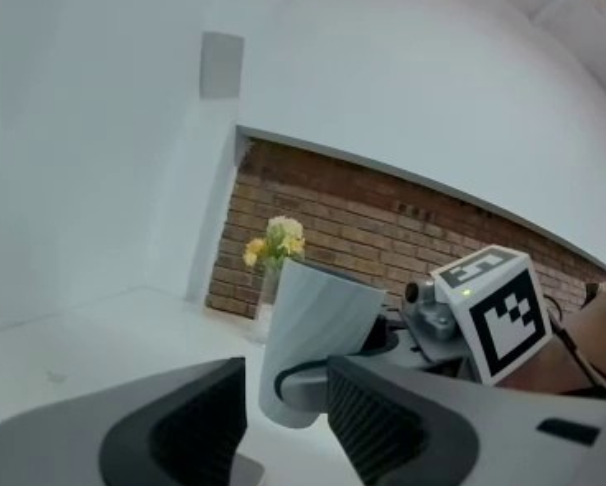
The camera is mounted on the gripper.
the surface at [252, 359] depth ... 520 millimetres
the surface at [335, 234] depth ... 1024 millimetres
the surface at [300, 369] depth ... 142 millimetres
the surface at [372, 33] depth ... 896 millimetres
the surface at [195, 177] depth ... 774 millimetres
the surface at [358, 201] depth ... 1036 millimetres
